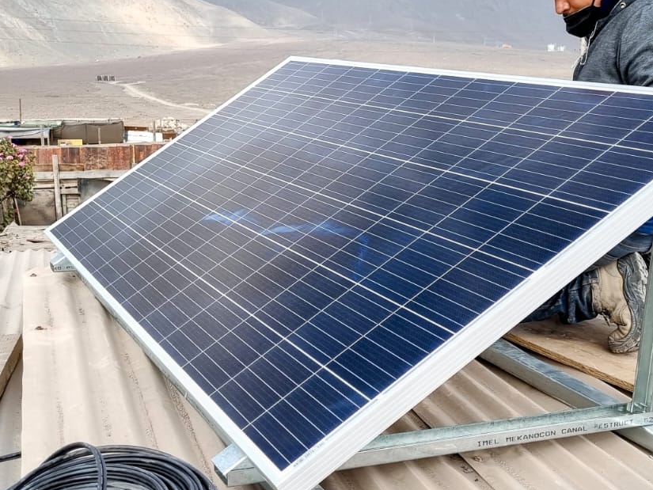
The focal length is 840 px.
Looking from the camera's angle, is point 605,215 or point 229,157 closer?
point 605,215

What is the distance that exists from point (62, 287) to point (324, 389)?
364 centimetres

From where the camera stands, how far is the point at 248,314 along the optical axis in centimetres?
352

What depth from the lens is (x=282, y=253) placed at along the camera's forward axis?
12.5 ft

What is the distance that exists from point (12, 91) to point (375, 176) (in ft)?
257

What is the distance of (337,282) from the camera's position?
3.36 metres

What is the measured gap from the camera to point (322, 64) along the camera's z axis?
6.33 metres

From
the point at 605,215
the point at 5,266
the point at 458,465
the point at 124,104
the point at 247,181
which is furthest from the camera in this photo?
the point at 124,104

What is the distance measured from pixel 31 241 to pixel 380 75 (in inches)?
396

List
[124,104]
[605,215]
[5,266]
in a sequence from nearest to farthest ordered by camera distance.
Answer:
[605,215] → [5,266] → [124,104]

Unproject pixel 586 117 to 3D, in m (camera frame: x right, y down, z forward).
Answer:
(1.13, -0.55, 3.60)

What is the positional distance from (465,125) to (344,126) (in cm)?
98

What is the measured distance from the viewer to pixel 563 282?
2.85m

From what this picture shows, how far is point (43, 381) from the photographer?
4178 millimetres

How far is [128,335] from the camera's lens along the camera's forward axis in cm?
505

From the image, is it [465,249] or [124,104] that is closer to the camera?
[465,249]

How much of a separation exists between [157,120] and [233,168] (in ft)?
153

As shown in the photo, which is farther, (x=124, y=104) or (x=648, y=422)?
(x=124, y=104)

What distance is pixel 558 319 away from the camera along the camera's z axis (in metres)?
4.88

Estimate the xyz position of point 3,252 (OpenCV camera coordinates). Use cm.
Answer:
(-373, 8, 977)

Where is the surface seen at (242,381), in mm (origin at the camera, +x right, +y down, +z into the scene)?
(-312, 510, 3150)

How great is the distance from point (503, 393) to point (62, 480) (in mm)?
2173

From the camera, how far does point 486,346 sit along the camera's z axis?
2746 millimetres
